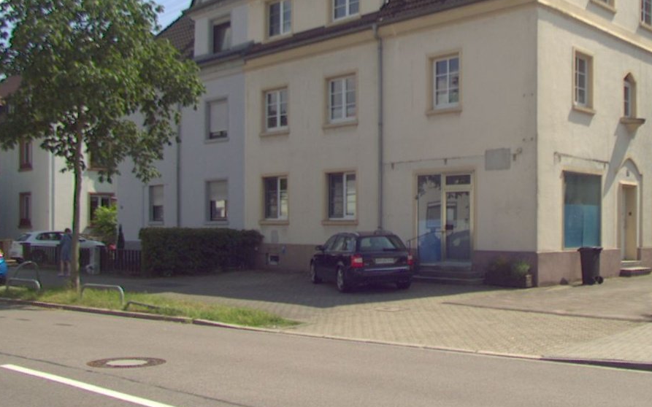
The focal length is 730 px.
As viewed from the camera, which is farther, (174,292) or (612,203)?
(612,203)

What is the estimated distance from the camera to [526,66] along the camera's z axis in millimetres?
17934

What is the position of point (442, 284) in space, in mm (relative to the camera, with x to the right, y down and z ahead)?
(2995, 1999, 18402)

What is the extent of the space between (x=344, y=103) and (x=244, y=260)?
657 centimetres

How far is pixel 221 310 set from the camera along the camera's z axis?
46.4ft

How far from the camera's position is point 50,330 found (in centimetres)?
1206

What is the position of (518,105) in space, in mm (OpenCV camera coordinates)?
(4855, -2404, 18127)

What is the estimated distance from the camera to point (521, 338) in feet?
34.7

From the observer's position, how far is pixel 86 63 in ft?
52.9

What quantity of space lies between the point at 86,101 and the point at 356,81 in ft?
29.3

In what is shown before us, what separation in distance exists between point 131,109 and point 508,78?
31.5 ft

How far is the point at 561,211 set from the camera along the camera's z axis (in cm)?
1841

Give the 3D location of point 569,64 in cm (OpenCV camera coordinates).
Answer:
(644, -356, 1884)

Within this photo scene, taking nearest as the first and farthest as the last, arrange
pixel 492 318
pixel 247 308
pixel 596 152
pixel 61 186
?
pixel 492 318, pixel 247 308, pixel 596 152, pixel 61 186

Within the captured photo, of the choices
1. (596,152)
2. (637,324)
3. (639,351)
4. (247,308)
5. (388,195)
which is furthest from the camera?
(388,195)

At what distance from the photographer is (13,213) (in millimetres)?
41792

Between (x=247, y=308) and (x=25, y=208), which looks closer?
(x=247, y=308)

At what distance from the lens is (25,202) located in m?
41.3

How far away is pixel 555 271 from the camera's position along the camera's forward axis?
59.4 ft

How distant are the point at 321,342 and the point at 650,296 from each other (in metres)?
8.92

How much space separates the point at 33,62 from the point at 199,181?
435 inches

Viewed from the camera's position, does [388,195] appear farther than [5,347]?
Yes

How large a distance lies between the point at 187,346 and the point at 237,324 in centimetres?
283
